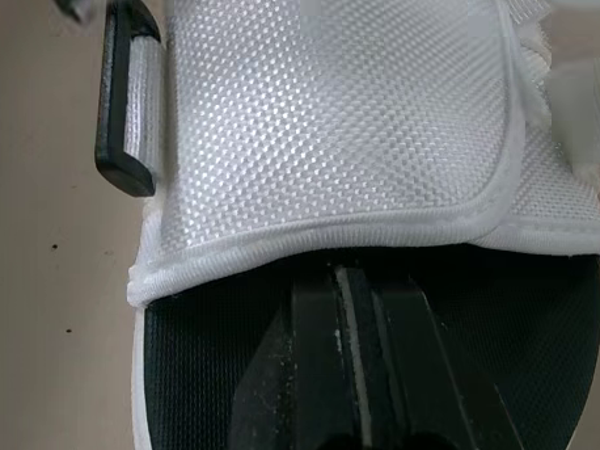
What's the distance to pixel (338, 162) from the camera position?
0.082 meters.
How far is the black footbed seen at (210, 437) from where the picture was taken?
0.085 meters.
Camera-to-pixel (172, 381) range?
0.088 meters.
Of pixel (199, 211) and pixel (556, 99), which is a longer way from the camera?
Pixel (556, 99).
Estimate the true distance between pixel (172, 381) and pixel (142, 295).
0.016 meters.
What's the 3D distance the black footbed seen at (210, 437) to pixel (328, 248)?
0.037 meters.
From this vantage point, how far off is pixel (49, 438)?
0.104 meters.
